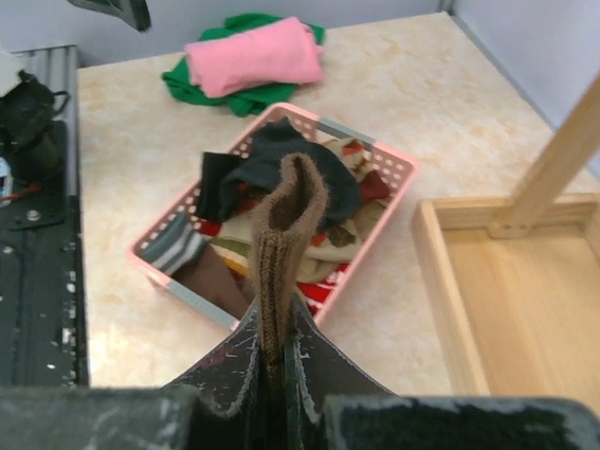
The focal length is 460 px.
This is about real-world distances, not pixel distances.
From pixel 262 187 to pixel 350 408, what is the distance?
0.490m

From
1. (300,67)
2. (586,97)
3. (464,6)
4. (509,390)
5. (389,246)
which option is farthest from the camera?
(464,6)

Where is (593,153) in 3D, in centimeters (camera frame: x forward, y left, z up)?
(46.5, -29.6, 7.2)

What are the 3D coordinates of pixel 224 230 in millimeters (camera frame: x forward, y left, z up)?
(533, 88, -6)

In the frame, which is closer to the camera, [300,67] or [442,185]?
[442,185]

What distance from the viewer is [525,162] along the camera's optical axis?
67.4 cm

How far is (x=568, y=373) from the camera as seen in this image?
0.482m

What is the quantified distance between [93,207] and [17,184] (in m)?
0.112

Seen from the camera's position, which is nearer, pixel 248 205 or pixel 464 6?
pixel 248 205

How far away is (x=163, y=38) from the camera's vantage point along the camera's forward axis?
0.851 meters

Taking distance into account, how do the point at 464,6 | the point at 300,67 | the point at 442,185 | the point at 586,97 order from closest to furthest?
the point at 586,97, the point at 442,185, the point at 300,67, the point at 464,6

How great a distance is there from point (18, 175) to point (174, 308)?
289 mm

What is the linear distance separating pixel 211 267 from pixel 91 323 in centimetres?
14.9

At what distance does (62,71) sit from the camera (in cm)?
77.2

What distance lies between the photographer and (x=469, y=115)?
73.4 centimetres

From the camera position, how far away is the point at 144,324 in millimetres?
506

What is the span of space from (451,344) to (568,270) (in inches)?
8.00

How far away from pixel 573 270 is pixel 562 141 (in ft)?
0.619

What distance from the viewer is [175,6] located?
81.2cm

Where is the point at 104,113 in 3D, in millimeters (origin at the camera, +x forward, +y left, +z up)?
(714, 307, 174)

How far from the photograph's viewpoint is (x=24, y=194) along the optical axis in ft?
1.972

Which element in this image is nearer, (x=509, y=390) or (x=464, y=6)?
(x=509, y=390)

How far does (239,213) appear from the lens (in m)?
0.533
